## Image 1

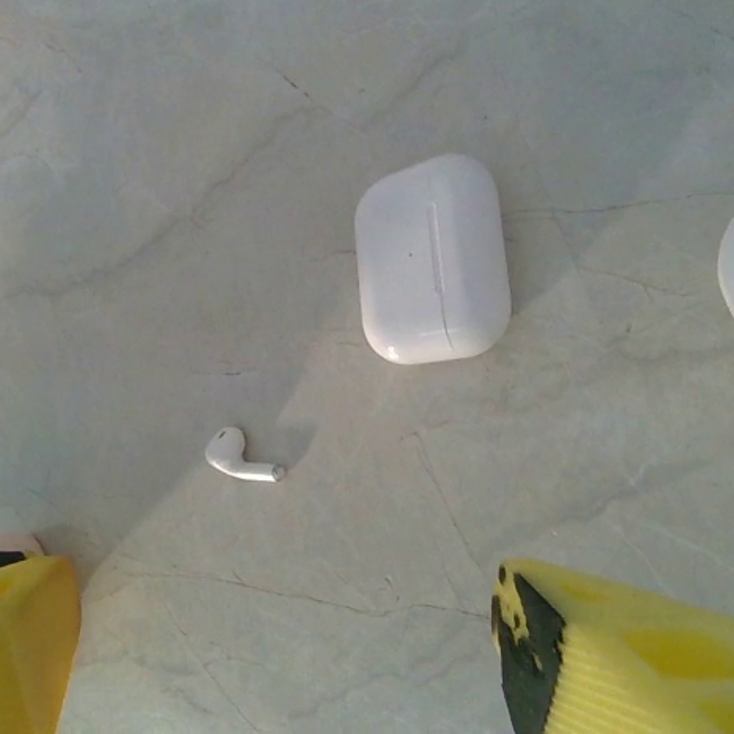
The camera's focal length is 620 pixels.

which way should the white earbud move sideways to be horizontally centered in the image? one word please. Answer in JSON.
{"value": "right"}

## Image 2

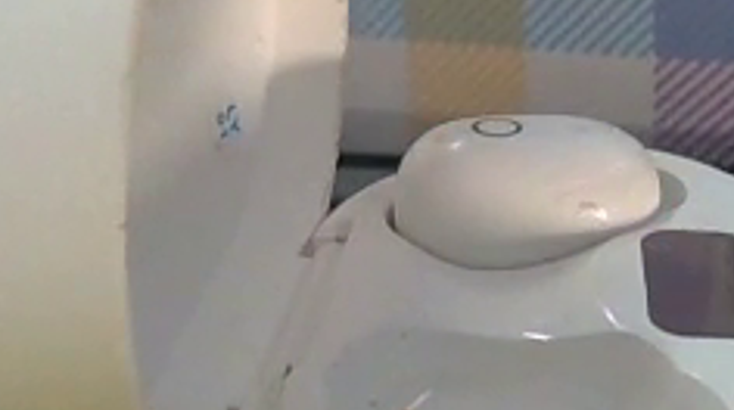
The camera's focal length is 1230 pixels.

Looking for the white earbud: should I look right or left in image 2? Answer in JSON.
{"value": "right"}

